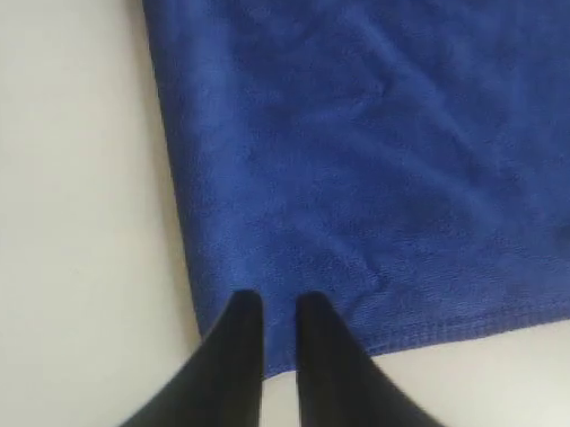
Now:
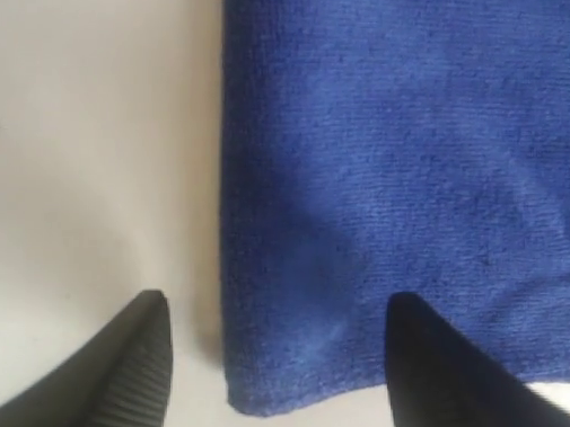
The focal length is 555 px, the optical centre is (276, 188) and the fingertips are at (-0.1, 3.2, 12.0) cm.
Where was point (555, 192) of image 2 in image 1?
[356, 247]
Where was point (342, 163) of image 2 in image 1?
[245, 253]
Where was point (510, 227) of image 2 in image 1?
[338, 268]
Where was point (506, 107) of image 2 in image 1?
[319, 212]
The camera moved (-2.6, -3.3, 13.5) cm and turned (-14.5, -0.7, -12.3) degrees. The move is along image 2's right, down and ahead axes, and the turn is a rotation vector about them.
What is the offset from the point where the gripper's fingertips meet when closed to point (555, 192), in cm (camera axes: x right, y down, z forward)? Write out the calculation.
Match in image 1: (356, 247)
Lens distortion: small
Without the rotation = (356, 247) rotated by (14.5, 0.7, 12.3) degrees = (364, 123)
Disparity in x = 364 - 555 = -191 px
Pixels from centre = 364 - 276 = 88 px
Depth = (focal length * move right - pixels from centre * move ahead) / disparity = (555 * (-2.6) - 88 * 13.5) / (-191) = (-1443 - 1188) / (-191) = -2631 / (-191) = 13.8 cm
Right of the camera = (x - centre x) * depth / focal length = (555 - 276) * 13.8 / 555 = 6.9 cm
Down from the camera = (y - centre y) * depth / focal length = (192 - 188) * 13.8 / 555 = 0.1 cm
From the fingertips = (right, down, depth) - fingertips = (6.9, 0.1, 13.8) - (-0.1, 3.2, 12.0) = (7.0, -3.1, 1.8) cm
Is that point where the fingertips would close? no
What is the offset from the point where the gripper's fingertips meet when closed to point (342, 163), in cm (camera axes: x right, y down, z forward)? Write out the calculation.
Match in image 1: (245, 253)
Lens distortion: small
Without the rotation = (245, 253) rotated by (14.5, 0.7, 12.3) degrees = (254, 105)
Disparity in x = 254 - 342 = -88 px
Pixels from centre = 254 - 276 = -22 px
Depth = (focal length * move right - pixels from centre * move ahead) / disparity = (555 * (-2.6) - (-22) * 13.5) / (-88) = (-1443 - (-297)) / (-88) = -1146 / (-88) = 13.0 cm
Right of the camera = (x - centre x) * depth / focal length = (342 - 276) * 13.0 / 555 = 1.5 cm
Down from the camera = (y - centre y) * depth / focal length = (163 - 188) * 13.0 / 555 = -0.6 cm
From the fingertips = (right, down, depth) - fingertips = (1.5, -0.6, 13.0) - (-0.1, 3.2, 12.0) = (1.6, -3.8, 1.0) cm
Is that point where the fingertips would close? no
